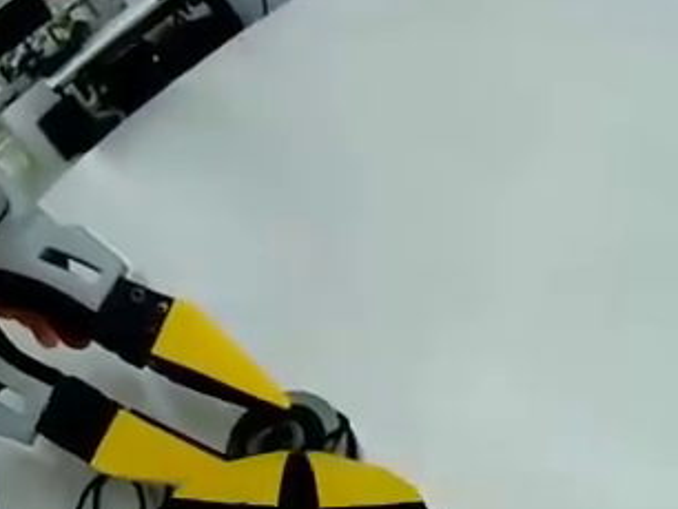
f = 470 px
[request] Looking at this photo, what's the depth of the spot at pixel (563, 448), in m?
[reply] About 0.122 m.
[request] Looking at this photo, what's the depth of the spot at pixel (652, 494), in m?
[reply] About 0.099 m.
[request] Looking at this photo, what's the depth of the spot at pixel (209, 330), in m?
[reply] About 0.143 m.
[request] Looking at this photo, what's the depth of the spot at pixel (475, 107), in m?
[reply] About 0.255 m.
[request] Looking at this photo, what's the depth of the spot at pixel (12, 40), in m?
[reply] About 2.304 m.
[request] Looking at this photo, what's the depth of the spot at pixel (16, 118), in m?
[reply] About 2.717 m.
